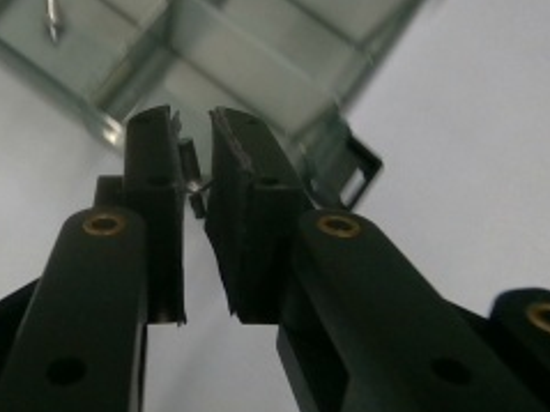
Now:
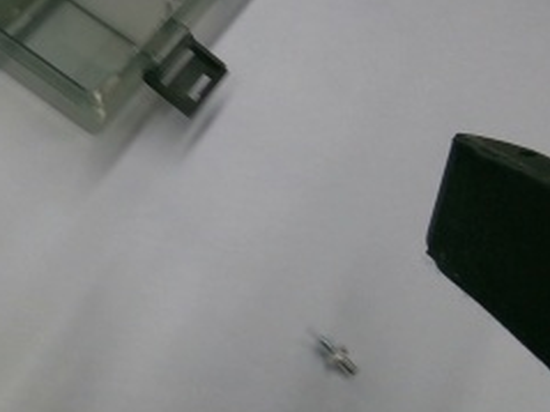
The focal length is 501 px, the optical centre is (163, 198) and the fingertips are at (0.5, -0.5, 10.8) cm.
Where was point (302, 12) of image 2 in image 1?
[450, 66]
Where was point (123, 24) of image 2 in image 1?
[252, 94]
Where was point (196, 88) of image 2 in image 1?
[349, 189]
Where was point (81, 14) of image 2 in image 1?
[192, 72]
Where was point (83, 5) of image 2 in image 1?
[197, 63]
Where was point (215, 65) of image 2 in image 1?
[369, 160]
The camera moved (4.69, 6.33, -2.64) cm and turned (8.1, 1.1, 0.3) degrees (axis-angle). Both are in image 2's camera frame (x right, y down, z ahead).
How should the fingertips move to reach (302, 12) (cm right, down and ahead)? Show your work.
Same point in image 1: (450, 66)
Lens distortion: small
Without the rotation = (450, 66) rotated by (-8.1, -1.1, -0.3) degrees = (430, 139)
Parallax in x = 430 − 302 = 128 px
Pixels from centre = 430 − 163 = 267 px
Depth = (focal length × move right − pixels from centre × move ahead) / parallax = (501 × 4.69 − 267 × (-2.64)) / 128 = (2349.69 − (-704.88)) / 128 = 3054.57 / 128 = 23.9 cm
Right of the camera = (x − centre x) × depth / focal length = (302 − 163) × 23.9 / 501 = 6.6 cm
Down from the camera = (y − centre y) × depth / focal length = (12 − 198) × 23.9 / 501 = -8.9 cm
From the fingertips = (right, down, depth) − fingertips = (6.6, -8.9, 23.9) − (0.5, -0.5, 10.8) = (6.1, -8.4, 13.1) cm
Between the fingers? no
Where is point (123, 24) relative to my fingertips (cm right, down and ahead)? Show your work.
Same point in image 1: (252, 94)
Lens distortion: small
Without the rotation = (252, 94) rotated by (-8.1, -1.1, -0.3) degrees = (240, 166)
Parallax in y = 166 − 24 = 142 px
Pixels from centre = 166 − 198 = -32 px
Depth = (focal length × move down − pixels from centre × move ahead) / parallax = (501 × 6.33 − (-32) × (-2.64)) / 142 = (3171.33 − 84.48) / 142 = 3086.85 / 142 = 21.7 cm
Right of the camera = (x − centre x) × depth / focal length = (123 − 163) × 21.7 / 501 = -1.7 cm
Down from the camera = (y − centre y) × depth / focal length = (24 − 198) × 21.7 / 501 = -7.5 cm
From the fingertips = (right, down, depth) − fingertips = (-1.7, -7.5, 21.7) − (0.5, -0.5, 10.8) = (-2.2, -7.0, 10.9) cm
Between the fingers? no
